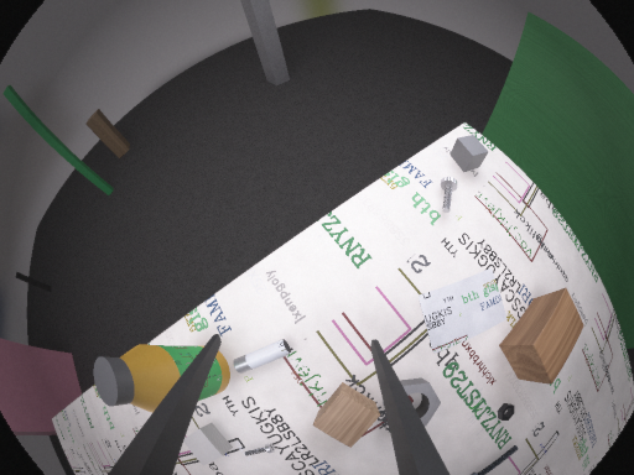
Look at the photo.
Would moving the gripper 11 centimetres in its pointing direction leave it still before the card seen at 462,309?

no

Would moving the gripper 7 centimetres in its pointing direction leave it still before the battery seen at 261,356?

no

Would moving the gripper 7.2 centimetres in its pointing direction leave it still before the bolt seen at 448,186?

yes

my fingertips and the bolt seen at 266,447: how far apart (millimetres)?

It's 132 millimetres.

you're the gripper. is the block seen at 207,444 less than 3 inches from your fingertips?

no

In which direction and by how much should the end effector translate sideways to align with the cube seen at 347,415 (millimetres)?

About 32 millimetres to the right, I think.

